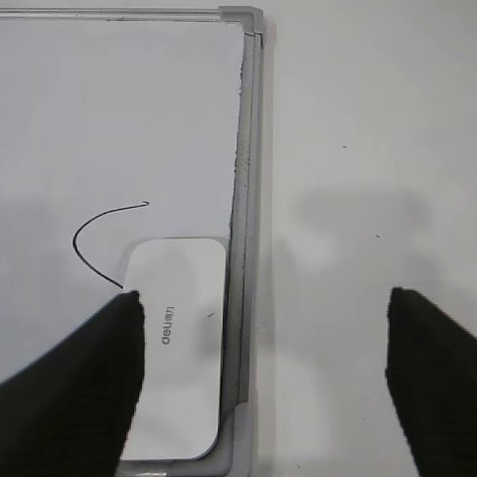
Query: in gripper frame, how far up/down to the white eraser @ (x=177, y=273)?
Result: Shift 8.1 centimetres down.
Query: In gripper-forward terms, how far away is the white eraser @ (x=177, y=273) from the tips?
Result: 16.2 centimetres or so.
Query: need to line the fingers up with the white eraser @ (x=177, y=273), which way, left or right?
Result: It's left for the white eraser @ (x=177, y=273).
